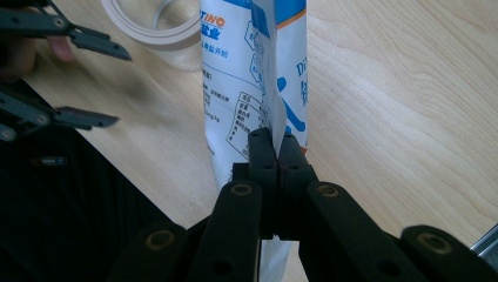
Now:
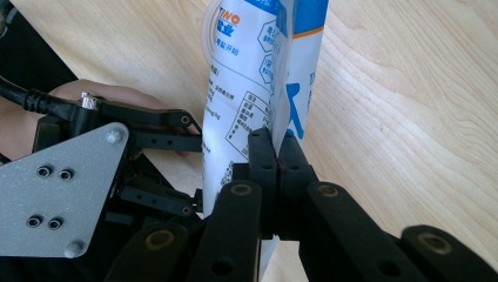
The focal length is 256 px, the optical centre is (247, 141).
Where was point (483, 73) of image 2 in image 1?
[434, 20]
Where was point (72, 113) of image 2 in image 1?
moved
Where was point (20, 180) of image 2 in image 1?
out of view
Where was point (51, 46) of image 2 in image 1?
out of view
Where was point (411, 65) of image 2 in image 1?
[357, 17]
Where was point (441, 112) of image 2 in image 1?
[393, 65]
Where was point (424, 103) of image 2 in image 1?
[375, 58]
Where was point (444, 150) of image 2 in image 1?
[401, 107]
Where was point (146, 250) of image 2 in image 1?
on the gripper
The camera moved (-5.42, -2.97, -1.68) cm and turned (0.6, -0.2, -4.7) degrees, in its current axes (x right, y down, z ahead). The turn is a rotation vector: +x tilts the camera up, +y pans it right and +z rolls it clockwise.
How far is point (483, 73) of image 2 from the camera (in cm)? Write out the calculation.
Same point in image 1: (434, 20)
Lens distortion: small
Corrected for the turn = (434, 20) rotated by (-0.6, 0.2, 4.7) degrees = (444, 39)
Parallax in x = 444 - 483 = -39 px
Pixels from centre = 444 - 247 = 197 px
Depth = (focal length * move right - pixels from centre * move ahead) / parallax = (256 * (-5.42) - 197 * (-1.68)) / (-39) = (-1387.52 - (-330.96)) / (-39) = -1056.56 / (-39) = 27.1 cm
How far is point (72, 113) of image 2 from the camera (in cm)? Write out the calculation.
Same point in image 1: it moved, so can't triangulate
Depth by eye ≈ 11.4 cm
